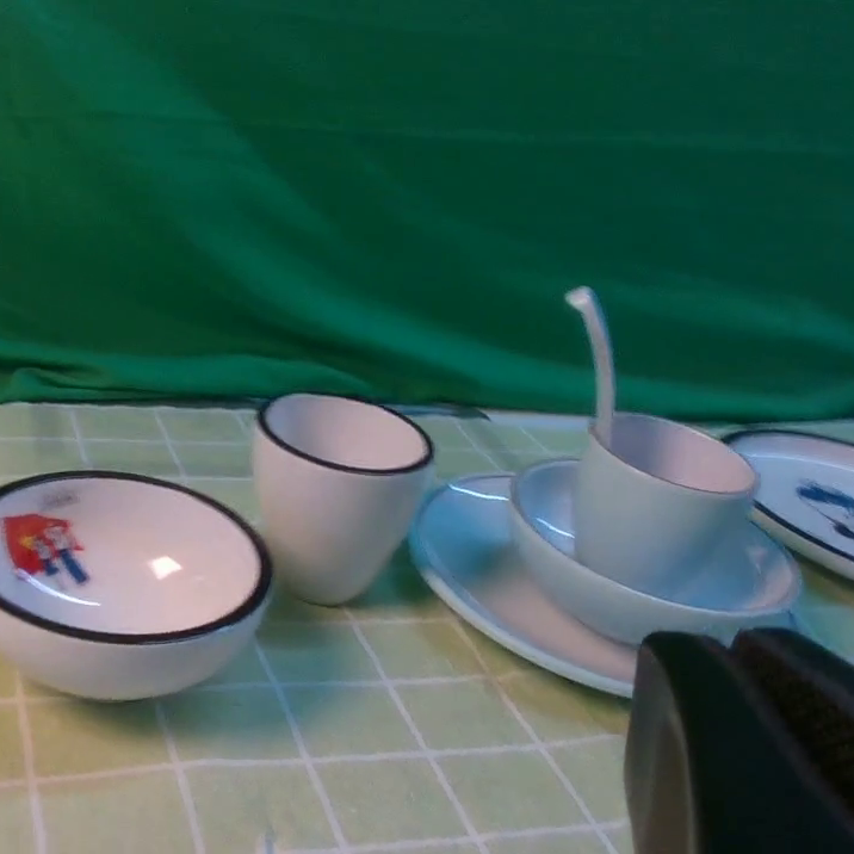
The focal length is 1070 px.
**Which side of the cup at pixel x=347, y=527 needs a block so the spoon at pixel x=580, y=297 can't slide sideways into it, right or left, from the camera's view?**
Right.

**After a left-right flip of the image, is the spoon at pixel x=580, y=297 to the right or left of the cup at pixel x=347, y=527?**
Left.

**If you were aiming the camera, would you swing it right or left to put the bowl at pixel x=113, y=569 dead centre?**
Left.

